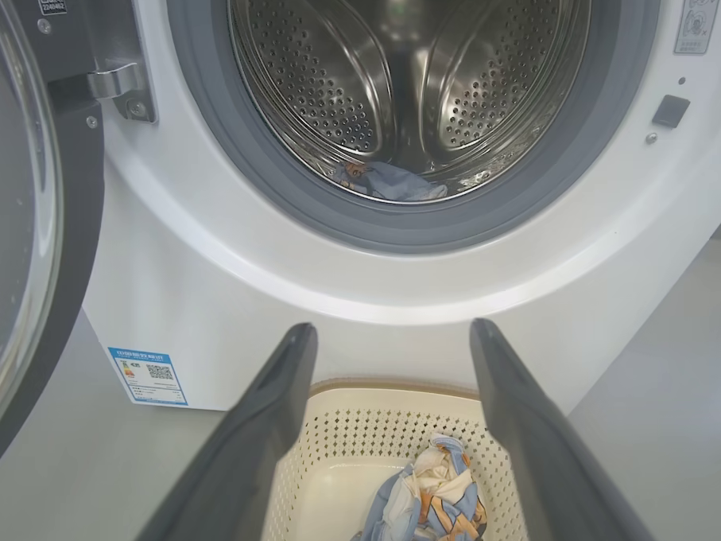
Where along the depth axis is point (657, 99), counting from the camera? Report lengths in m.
approximately 0.268 m

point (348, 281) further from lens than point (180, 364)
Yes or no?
no

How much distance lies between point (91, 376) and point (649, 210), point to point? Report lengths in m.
approximately 0.701 m

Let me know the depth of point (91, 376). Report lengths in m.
approximately 0.568 m

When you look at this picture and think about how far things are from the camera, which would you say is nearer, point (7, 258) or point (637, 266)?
point (7, 258)

